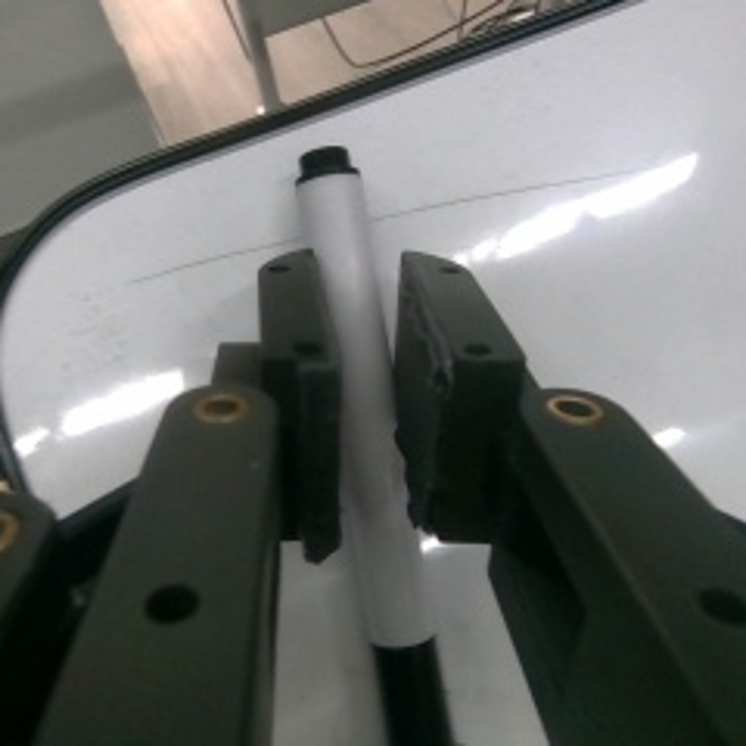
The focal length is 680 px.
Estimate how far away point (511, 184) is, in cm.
11.2
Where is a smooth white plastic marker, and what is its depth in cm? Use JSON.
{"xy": [331, 188], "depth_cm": 9.8}
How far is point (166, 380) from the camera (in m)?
0.108
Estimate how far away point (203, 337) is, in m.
0.108
